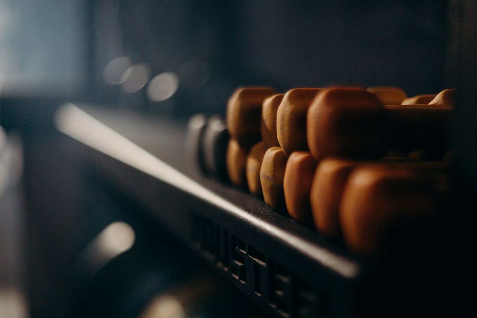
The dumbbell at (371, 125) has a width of 0.06 m.
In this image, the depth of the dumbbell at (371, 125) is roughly 0.61 m.
